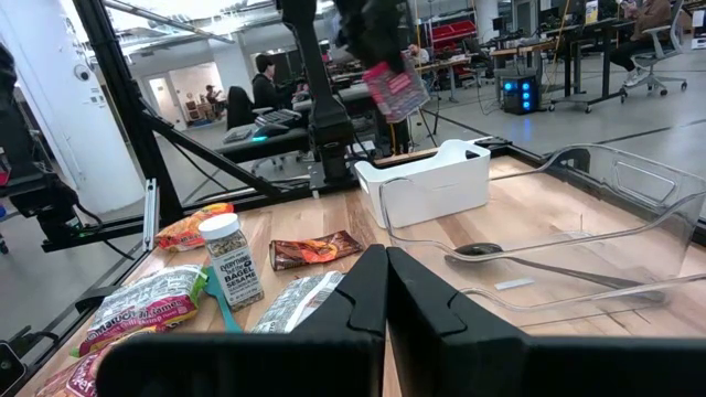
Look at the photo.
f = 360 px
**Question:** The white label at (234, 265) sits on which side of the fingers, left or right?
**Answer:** Left.

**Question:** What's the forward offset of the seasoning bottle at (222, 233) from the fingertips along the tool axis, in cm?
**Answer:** 26.4 cm.

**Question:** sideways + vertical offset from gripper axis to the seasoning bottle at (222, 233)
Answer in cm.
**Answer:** Left by 15.7 cm, then down by 11.8 cm.

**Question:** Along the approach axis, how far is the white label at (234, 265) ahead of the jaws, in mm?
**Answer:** 268 mm.

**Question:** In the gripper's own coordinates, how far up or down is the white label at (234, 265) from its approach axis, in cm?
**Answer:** Down by 16.2 cm.

